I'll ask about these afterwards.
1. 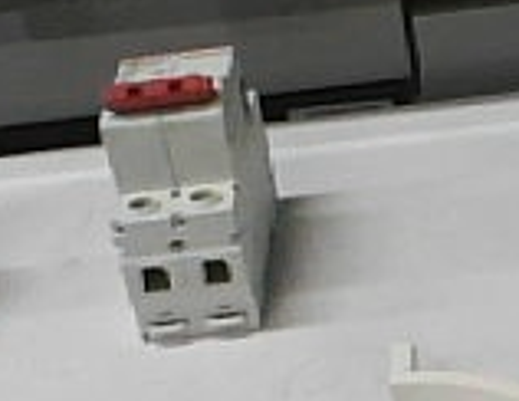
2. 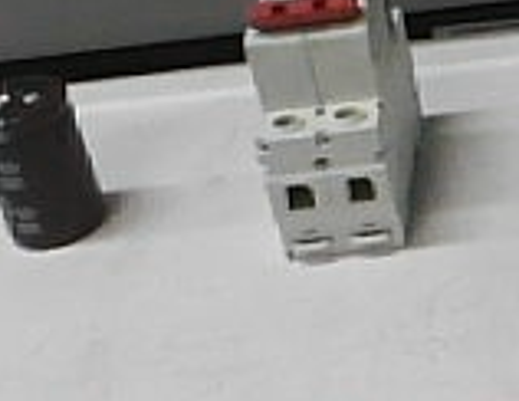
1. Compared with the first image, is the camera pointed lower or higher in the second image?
Lower.
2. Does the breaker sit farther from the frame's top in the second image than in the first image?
No.
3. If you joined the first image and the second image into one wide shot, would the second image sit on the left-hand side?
Yes.
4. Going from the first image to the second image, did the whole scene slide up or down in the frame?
Up.
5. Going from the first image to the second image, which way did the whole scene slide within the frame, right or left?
Right.
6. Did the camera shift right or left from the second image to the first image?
Right.
